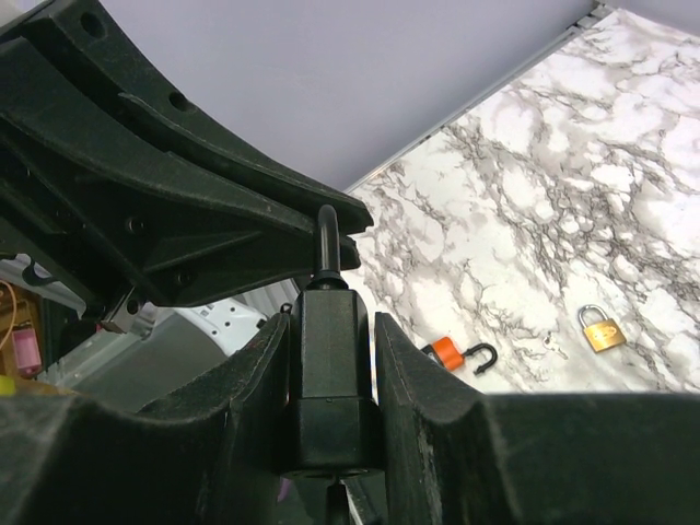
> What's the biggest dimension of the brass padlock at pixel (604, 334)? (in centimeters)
5.9
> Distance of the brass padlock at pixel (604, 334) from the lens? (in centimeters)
50.7
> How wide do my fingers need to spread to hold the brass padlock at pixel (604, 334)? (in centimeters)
3.6
